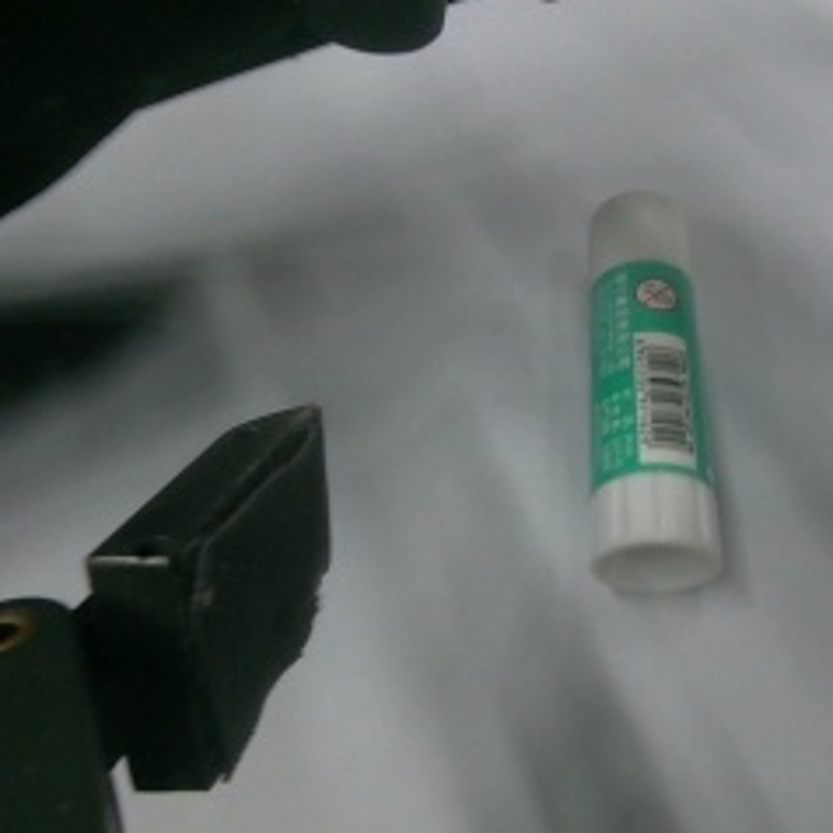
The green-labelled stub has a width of 22 mm.
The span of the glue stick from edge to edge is 22 mm.
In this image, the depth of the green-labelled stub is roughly 149 mm.
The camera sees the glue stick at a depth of 140 mm.
